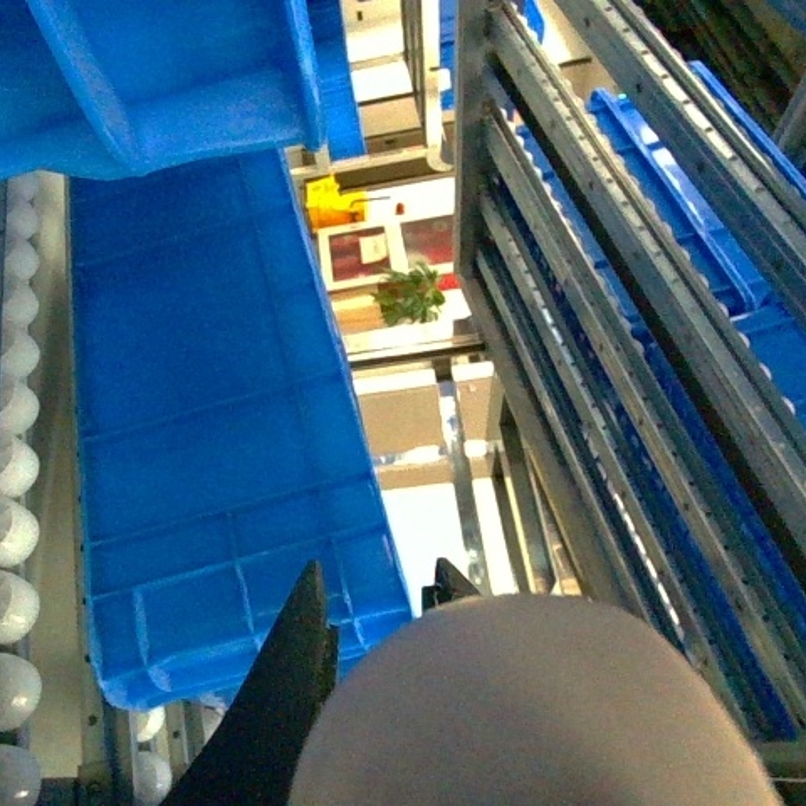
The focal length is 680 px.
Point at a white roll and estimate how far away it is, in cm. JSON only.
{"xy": [15, 600], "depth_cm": 32.1}
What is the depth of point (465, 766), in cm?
6.2
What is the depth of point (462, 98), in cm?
96.4
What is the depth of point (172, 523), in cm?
31.9
